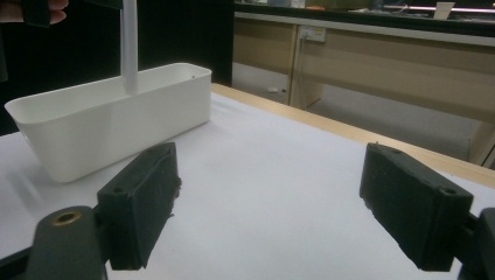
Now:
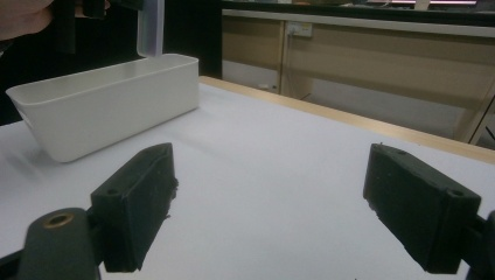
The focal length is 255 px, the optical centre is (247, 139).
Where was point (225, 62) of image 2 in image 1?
[235, 65]
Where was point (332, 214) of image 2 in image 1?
[356, 259]
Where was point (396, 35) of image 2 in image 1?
[412, 43]
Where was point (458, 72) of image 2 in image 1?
[477, 83]
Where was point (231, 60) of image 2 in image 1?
[241, 62]
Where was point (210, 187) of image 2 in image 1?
[221, 219]
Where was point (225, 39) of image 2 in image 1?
[236, 41]
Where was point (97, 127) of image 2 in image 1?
[101, 145]
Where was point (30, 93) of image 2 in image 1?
[32, 107]
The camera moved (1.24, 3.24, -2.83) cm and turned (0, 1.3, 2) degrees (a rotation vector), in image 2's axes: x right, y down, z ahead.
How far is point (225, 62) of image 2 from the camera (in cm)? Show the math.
In image 1: (235, 65)
Lens distortion: small
With the camera's turn undone = (235, 65) rotated by (0, -1.3, -2) degrees = (227, 65)
Shift in y = 65 - 62 = 3 px, too small to triangulate
Depth ≈ 213.6 cm
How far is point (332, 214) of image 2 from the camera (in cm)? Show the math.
In image 1: (356, 259)
Lens distortion: small
With the camera's turn undone = (356, 259) rotated by (0, -1.3, -2) degrees = (353, 254)
Shift in y = 254 - 214 = 40 px
Pixels from centre = 254 - 139 = 115 px
Depth = (focal length * move down - pixels from centre * move ahead) / shift = (255 * 3.24 - 115 * (-2.83)) / 40 = (826.2 - (-325.45)) / 40 = 1151.65 / 40 = 28.8 cm
